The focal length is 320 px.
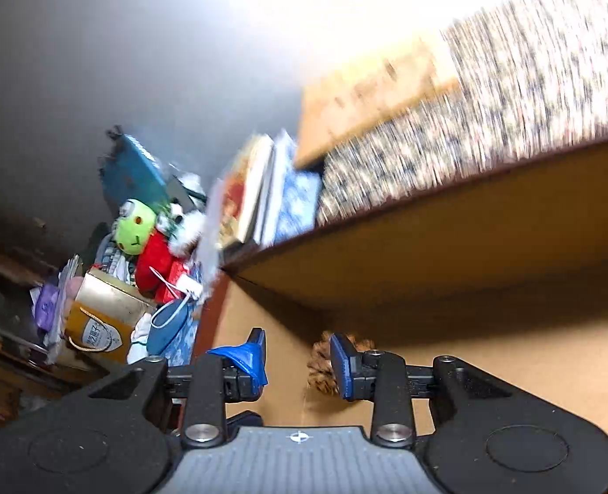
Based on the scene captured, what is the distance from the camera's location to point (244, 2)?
1.218ft

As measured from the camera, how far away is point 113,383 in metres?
0.065

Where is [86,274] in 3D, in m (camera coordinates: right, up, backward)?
(-0.473, -0.057, -0.596)

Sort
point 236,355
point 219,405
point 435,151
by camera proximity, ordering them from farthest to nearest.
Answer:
point 435,151
point 236,355
point 219,405

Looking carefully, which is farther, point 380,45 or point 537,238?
point 380,45

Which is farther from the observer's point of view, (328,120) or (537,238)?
(328,120)

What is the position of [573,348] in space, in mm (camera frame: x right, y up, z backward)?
(143, -52, -122)

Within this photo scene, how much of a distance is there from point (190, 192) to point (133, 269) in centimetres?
27.4

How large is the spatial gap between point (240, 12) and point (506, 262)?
0.472 metres

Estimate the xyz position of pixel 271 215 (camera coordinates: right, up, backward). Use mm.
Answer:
(-45, 44, -455)

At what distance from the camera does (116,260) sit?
70.0 cm

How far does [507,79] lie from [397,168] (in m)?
0.145

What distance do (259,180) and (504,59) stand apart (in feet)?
1.256

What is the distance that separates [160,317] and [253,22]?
53.0cm

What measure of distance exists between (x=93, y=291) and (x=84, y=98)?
42.8 cm

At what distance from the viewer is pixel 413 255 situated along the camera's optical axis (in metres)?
0.169

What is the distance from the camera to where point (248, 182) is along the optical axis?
490mm

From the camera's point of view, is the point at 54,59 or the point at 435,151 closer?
the point at 435,151

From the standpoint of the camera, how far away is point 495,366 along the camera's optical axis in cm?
15.3

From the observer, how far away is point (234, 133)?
0.600 m

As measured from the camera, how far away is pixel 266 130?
0.586 metres

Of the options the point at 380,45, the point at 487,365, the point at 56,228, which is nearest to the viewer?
the point at 487,365

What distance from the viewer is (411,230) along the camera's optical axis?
15.0cm
